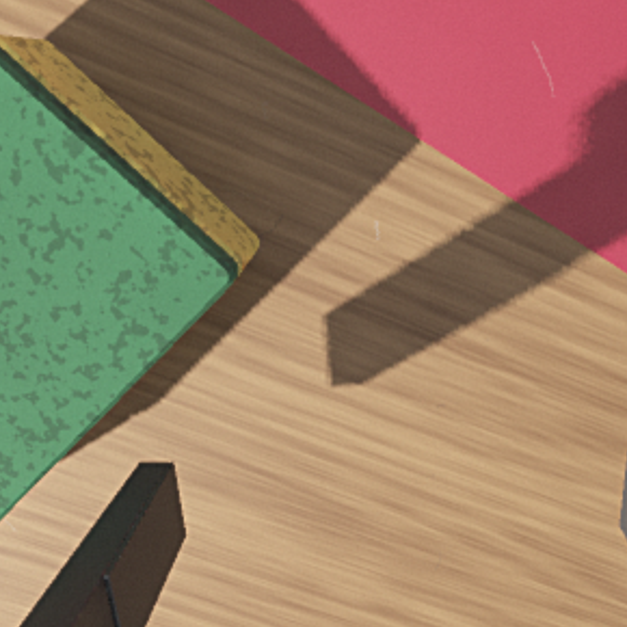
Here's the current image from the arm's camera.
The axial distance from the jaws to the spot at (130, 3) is 2.8 cm.
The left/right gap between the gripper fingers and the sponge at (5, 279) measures 7.8 cm to the left.
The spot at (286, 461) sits 4.3 cm from the gripper's fingertips.
